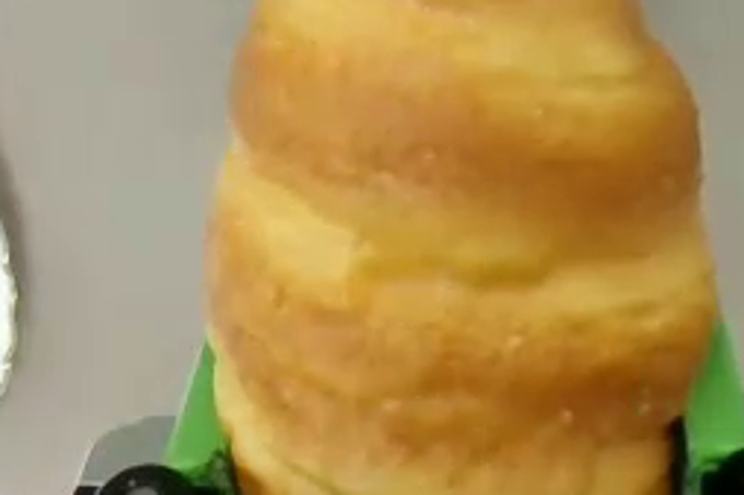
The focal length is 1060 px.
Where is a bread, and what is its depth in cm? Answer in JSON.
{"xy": [464, 268], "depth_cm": 9.8}
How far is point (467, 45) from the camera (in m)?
0.097
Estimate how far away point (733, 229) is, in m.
0.330
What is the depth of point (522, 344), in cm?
9.8
